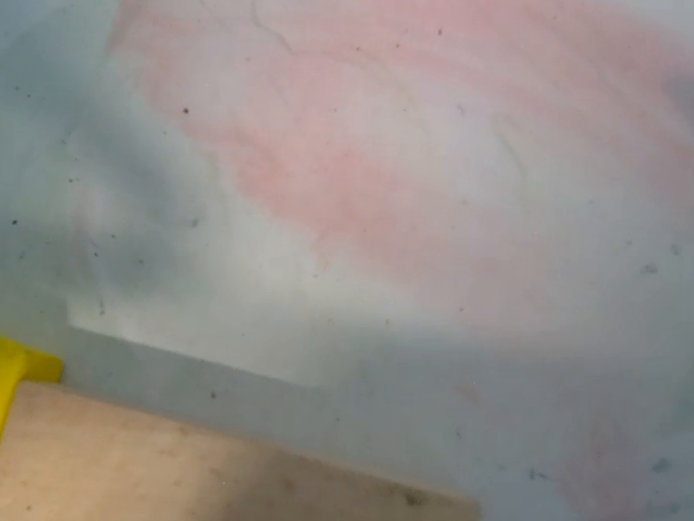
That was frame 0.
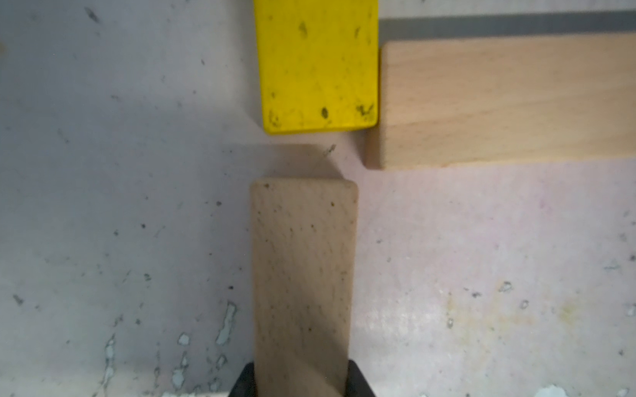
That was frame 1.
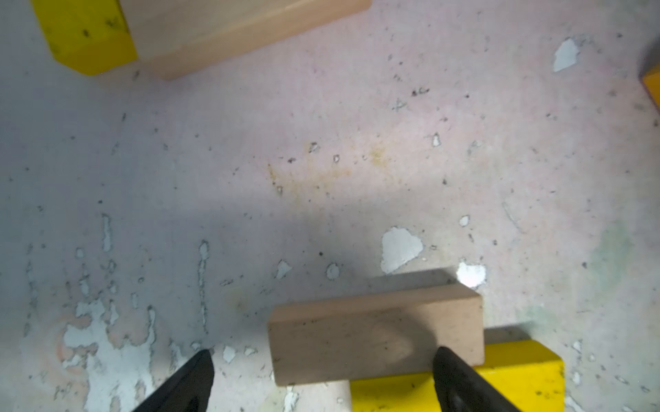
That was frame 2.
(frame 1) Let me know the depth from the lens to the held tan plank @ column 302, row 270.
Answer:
about 7.2 centimetres
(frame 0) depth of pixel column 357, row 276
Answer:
about 11.5 centimetres
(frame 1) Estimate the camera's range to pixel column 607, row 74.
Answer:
about 7.5 centimetres
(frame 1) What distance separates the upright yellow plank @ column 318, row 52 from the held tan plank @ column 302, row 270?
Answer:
about 5.3 centimetres
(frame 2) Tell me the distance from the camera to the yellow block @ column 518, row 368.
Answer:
about 9.7 centimetres
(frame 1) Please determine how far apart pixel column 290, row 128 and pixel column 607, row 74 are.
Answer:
about 8.3 centimetres
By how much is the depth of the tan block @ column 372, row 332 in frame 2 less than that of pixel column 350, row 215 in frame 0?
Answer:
2.2 centimetres
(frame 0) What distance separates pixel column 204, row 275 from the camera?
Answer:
about 11.6 centimetres
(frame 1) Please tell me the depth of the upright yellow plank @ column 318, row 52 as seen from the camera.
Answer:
about 6.6 centimetres
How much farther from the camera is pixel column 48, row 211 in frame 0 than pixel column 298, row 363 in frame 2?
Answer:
2.5 centimetres
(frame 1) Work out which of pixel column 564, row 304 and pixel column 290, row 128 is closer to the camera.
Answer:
pixel column 290, row 128
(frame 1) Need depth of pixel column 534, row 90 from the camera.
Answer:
about 7.4 centimetres
